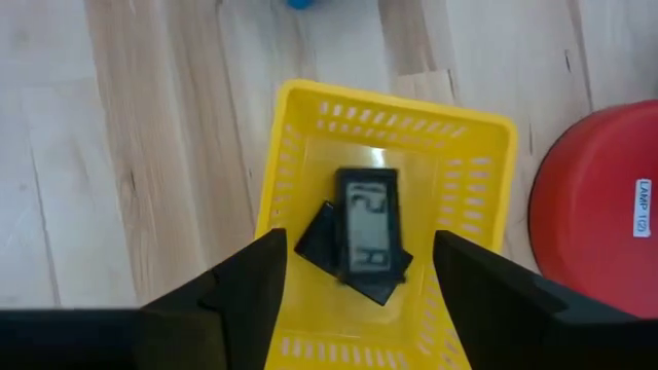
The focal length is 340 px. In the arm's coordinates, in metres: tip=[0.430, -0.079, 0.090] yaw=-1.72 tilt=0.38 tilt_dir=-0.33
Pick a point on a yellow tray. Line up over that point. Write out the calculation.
Yellow tray: at (343, 126)
Spot straight below the gripper: (340, 224)
Error right in the picture ~ 0.003 m
Error up in the picture ~ 0.053 m
Picture right, in the arm's axes = (cos(yaw), sin(yaw)) = (cos(-1.72), sin(-1.72)) = (-0.149, -0.989)
Picture up, in the arm's axes = (-sin(yaw), cos(yaw)) = (0.989, -0.149)
Move = error right * picture right + error up * picture up = 0.003 * (-0.149, -0.989) + 0.053 * (0.989, -0.149) = (0.052, -0.011) m
Target = tip + move = (0.430, -0.079) + (0.052, -0.011) = (0.482, -0.090) m
Distance to move = sqrt(0.052**2 + (-0.011)**2) = 0.053 m
Lined up before moving (within 0.02 m)? 0.053 >= 0.02, so no
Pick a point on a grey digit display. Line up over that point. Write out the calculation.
Grey digit display: at (368, 243)
Spot straight below the gripper: (340, 224)
Error right in the picture ~ 0.016 m
Error up in the picture ~ -0.010 m
Picture right, in the arm's axes = (cos(yaw), sin(yaw)) = (cos(-1.72), sin(-1.72)) = (-0.149, -0.989)
Picture up, in the arm's axes = (-sin(yaw), cos(yaw)) = (0.989, -0.149)
Move = error right * picture right + error up * picture up = 0.016 * (-0.149, -0.989) + (-0.010) * (0.989, -0.149) = (-0.012, -0.014) m
Target = tip + move = (0.430, -0.079) + (-0.012, -0.014) = (0.418, -0.093) m
Distance to move = sqrt((-0.012)**2 + (-0.014)**2) = 0.018 m
Lined up before moving (within 0.02 m)? 0.018 < 0.02, so yes
